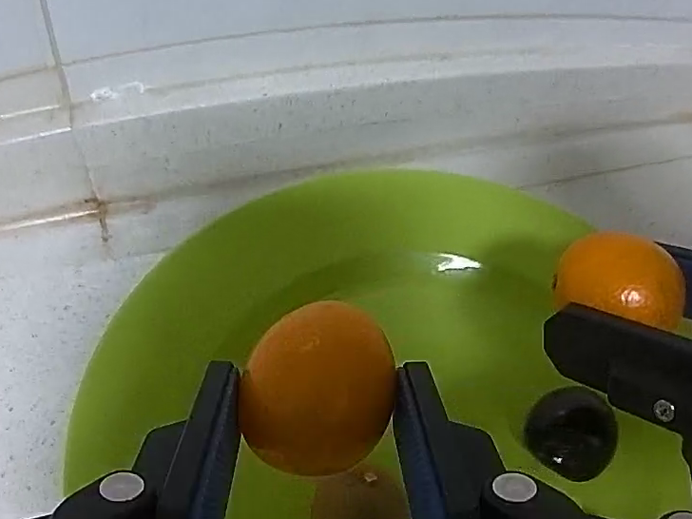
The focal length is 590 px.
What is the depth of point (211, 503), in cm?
8.1
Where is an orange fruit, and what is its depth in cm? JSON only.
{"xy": [320, 375], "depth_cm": 10.5}
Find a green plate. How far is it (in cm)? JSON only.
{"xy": [452, 259], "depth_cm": 21.2}
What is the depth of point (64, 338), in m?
0.20
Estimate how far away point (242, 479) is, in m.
0.16
